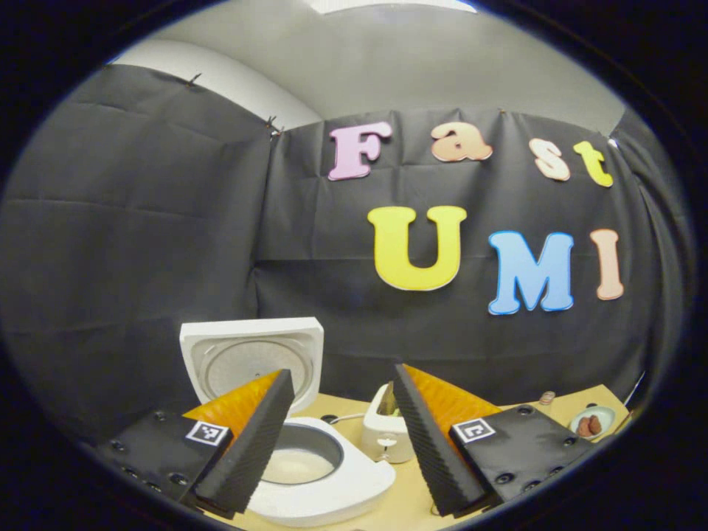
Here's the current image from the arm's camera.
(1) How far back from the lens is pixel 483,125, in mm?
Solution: 748 mm
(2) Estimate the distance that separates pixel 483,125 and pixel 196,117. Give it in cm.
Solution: 126.8 cm
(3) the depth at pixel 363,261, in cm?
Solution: 85.4 cm
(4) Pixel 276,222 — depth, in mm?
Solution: 988 mm
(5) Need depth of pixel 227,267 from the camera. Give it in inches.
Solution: 34.0 in
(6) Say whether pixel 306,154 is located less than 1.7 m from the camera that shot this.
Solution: yes
